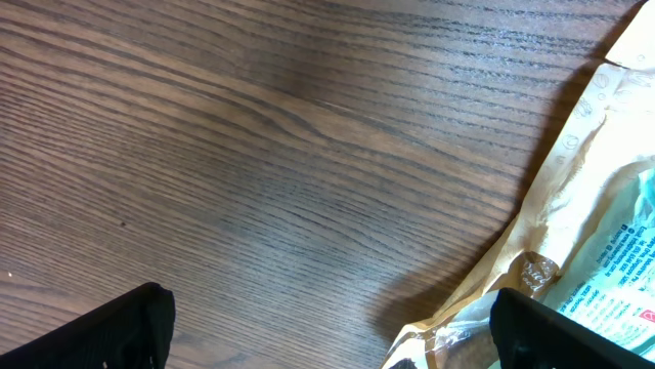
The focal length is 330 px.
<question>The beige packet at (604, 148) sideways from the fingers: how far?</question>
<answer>10.7 cm to the right</answer>
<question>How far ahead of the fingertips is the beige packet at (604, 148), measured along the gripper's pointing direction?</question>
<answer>5.0 cm</answer>
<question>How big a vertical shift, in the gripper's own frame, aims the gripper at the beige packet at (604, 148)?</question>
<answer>2.9 cm up</answer>
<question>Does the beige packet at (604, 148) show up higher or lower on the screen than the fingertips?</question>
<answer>higher</answer>
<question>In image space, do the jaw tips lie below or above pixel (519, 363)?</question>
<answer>above</answer>
